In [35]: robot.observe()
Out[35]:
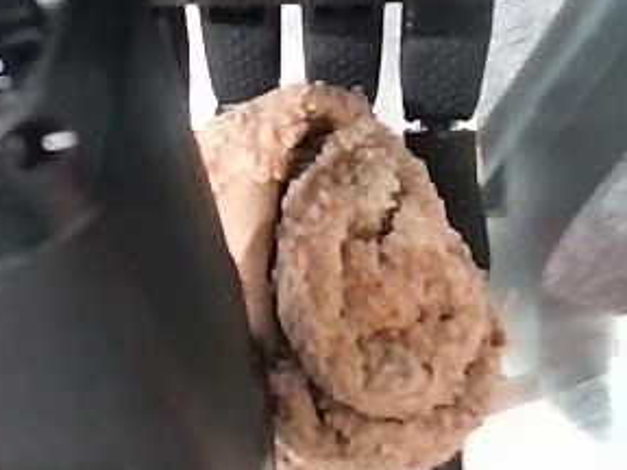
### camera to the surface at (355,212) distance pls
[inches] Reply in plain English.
The depth is 4.1 inches.

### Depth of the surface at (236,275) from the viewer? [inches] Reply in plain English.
Depth: 3.6 inches.

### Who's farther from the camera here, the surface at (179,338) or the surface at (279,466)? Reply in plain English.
The more distant is the surface at (279,466).

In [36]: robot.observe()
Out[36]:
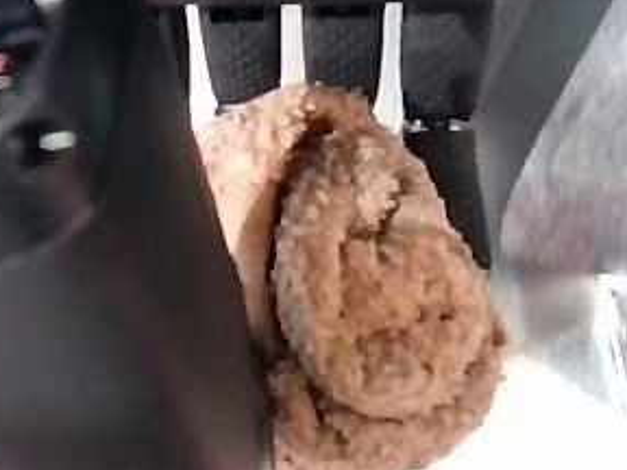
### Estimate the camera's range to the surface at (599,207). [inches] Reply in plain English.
That's 26.8 inches.

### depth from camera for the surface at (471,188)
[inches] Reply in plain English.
About 5.5 inches.

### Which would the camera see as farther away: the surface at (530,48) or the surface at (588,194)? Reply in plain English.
The surface at (588,194), it's more distant.

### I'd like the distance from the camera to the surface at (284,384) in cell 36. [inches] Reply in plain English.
Depth: 3.9 inches.

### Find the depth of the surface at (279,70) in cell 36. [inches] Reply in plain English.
Roughly 5.6 inches.

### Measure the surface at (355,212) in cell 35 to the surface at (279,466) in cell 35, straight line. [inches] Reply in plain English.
Approximately 1.7 inches.

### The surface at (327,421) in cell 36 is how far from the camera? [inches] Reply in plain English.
4.0 inches from the camera.

